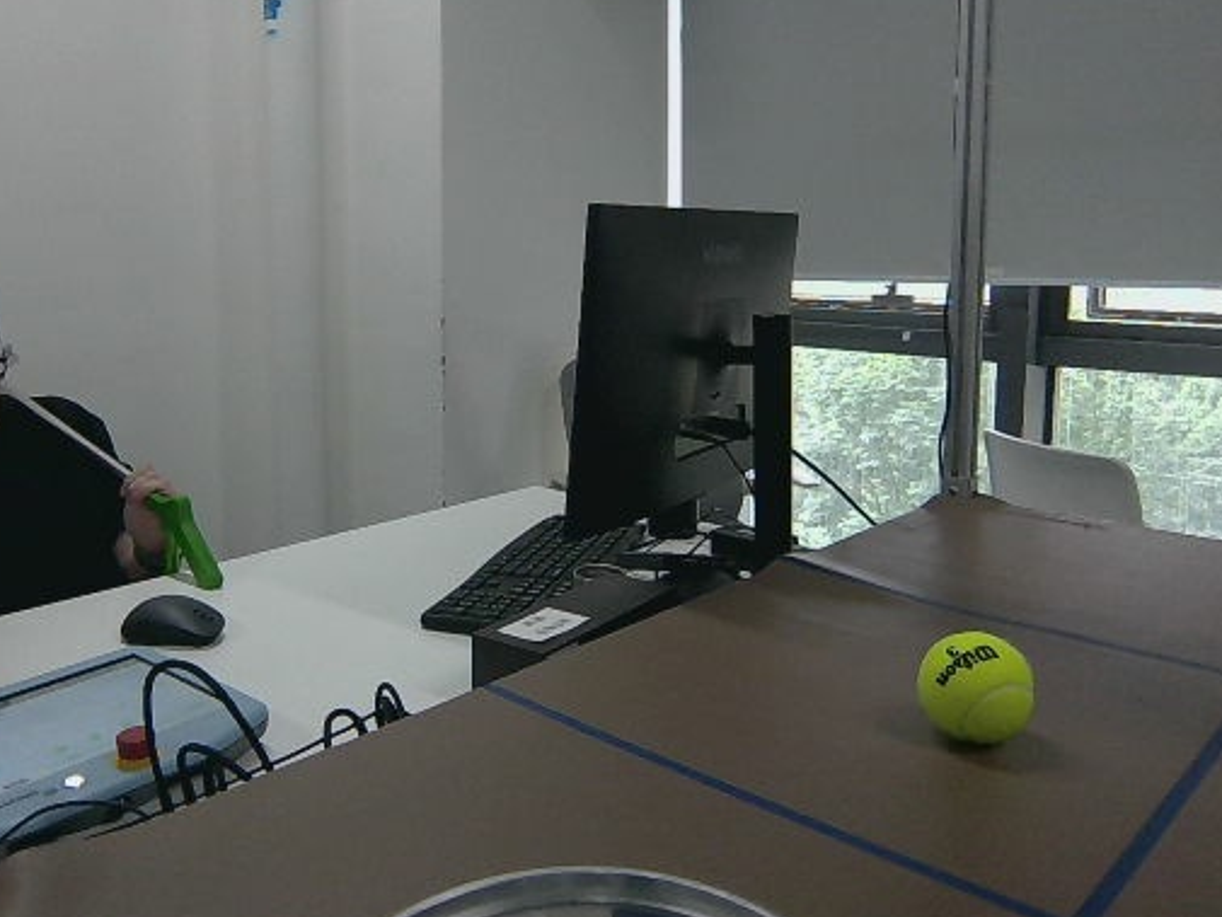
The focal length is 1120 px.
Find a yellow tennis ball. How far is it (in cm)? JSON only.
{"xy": [973, 673], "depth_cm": 69.3}
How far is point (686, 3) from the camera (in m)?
3.007
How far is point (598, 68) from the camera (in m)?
2.778
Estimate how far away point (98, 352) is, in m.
2.582
